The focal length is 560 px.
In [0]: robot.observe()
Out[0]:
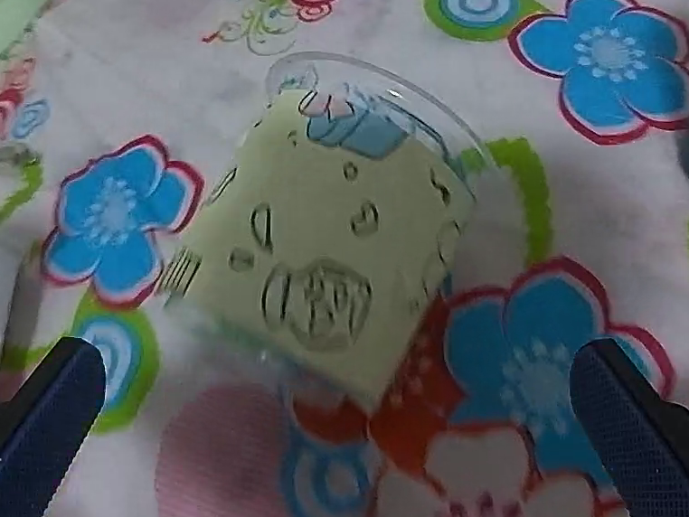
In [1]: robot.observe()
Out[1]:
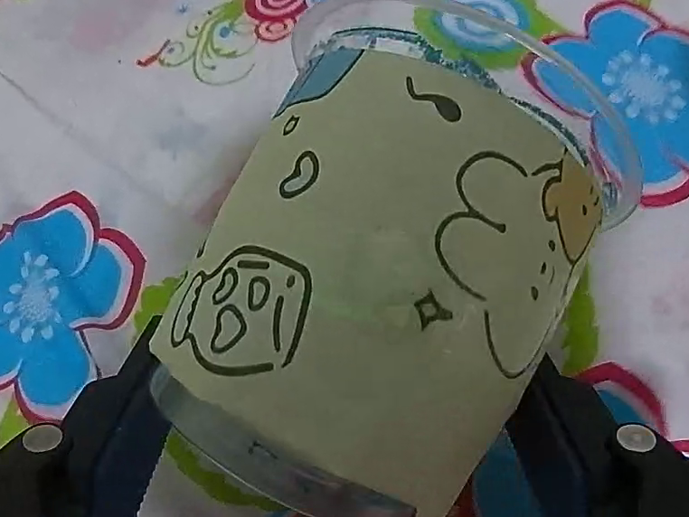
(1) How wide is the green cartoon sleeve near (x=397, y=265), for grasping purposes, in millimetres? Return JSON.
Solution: {"estimate_mm": 55}
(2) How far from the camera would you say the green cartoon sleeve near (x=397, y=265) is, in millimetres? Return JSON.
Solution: {"estimate_mm": 70}
